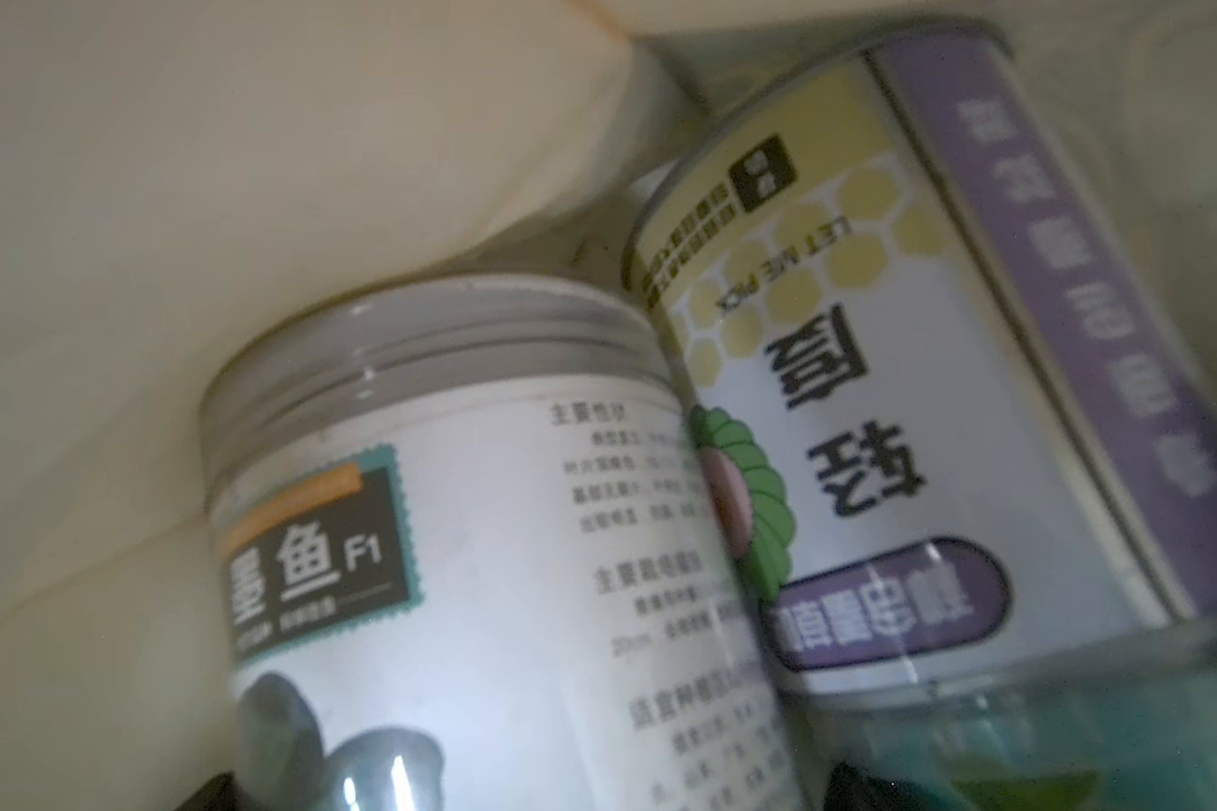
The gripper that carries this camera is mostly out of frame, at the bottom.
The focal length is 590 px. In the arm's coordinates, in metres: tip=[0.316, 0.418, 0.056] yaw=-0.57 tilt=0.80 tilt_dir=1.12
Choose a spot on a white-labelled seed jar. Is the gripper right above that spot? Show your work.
White-labelled seed jar: at (492, 624)
Where the gripper would land: (546, 800)
Error right in the image ≈ -0.002 m
Error up in the image ≈ 0.022 m
Image right, in the arm's axes = (cos(yaw), sin(yaw)) = (cos(-0.57), sin(-0.57)) = (0.842, -0.540)
Image up, in the arm's axes = (-sin(yaw), cos(yaw)) = (0.540, 0.842)
Move = error right × image right + error up × image up = -0.002 × (0.842, -0.540) + 0.022 × (0.540, 0.842) = (0.010, 0.020) m
New position = tip + move = (0.316, 0.418) + (0.010, 0.020) = (0.326, 0.438) m
Length of the move = √(0.010² + 0.020²) = 0.022 m
Lined up (within 0.02 m)? 0.022 ≥ 0.02, so no
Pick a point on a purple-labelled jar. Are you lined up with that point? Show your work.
Purple-labelled jar: at (904, 394)
Where the gripper would land: (546, 800)
Error right in the image ≈ 0.052 m
Error up in the image ≈ 0.051 m
Image right, in the arm's axes = (cos(yaw), sin(yaw)) = (cos(-0.57), sin(-0.57)) = (0.842, -0.540)
Image up, in the arm's axes = (-sin(yaw), cos(yaw)) = (0.540, 0.842)
Move = error right × image right + error up × image up = 0.052 × (0.842, -0.540) + 0.051 × (0.540, 0.842) = (0.071, 0.015) m
New position = tip + move = (0.316, 0.418) + (0.071, 0.015) = (0.387, 0.433) m
Length of the move = √(0.071² + 0.015²) = 0.073 m
Lined up (within 0.02 m)? 0.073 ≥ 0.02, so no
